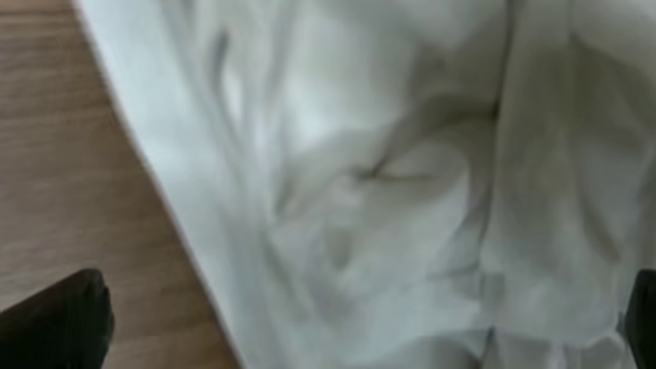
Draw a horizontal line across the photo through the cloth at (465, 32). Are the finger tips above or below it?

below

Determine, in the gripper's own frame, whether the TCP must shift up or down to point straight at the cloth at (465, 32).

up

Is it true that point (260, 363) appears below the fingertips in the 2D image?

yes

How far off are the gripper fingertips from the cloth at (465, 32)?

approx 0.091 m

